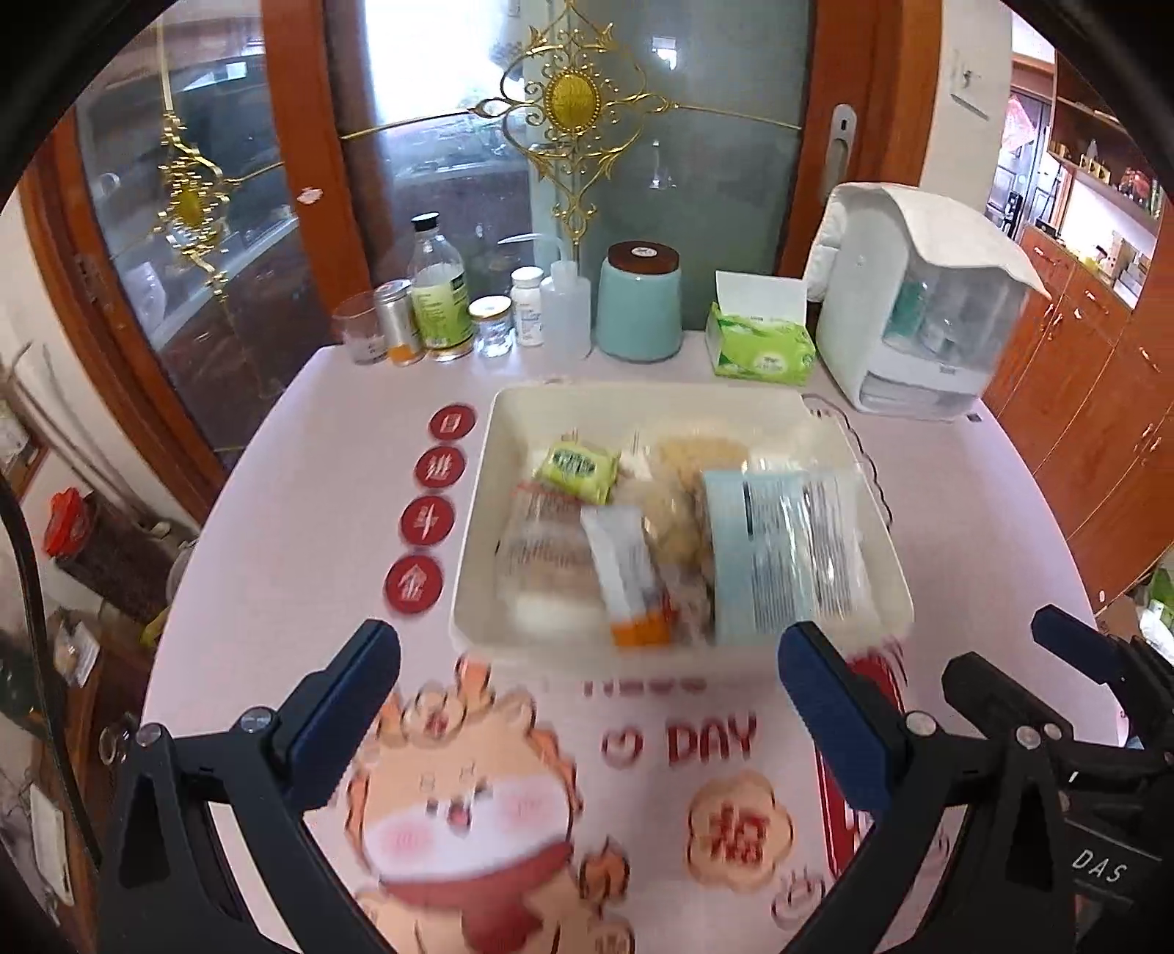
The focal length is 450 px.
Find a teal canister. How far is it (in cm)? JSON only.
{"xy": [638, 300], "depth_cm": 49.1}
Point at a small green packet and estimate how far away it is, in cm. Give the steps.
Position in the image: (576, 466)
Opposite edges: (545, 457), (615, 483)
Size in the image = sqrt((615 - 545)^2 + (483 - 457)^2) = 75 px
Physical size ≈ 6.4 cm
Distance from the camera = focal length * physical size / size in the image = 450 * 6.4 / 75 = 38.4 cm
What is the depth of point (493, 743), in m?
0.29
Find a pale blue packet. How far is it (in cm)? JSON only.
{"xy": [779, 551], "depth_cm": 29.8}
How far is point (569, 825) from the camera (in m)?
0.25
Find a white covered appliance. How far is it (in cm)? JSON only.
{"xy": [917, 309], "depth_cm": 39.0}
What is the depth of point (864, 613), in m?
0.27
